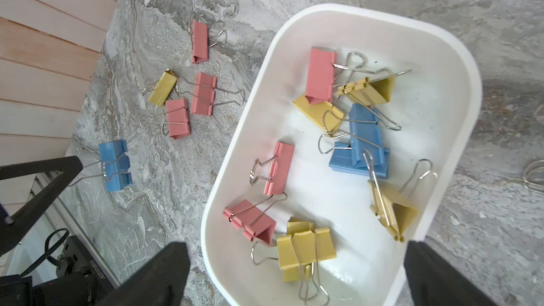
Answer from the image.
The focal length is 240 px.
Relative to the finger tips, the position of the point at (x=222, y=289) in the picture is lower.
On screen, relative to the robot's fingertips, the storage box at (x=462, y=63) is higher.
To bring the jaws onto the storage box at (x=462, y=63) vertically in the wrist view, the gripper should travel 49 mm up.
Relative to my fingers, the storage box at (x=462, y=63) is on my right.
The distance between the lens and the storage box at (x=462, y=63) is 151 mm.
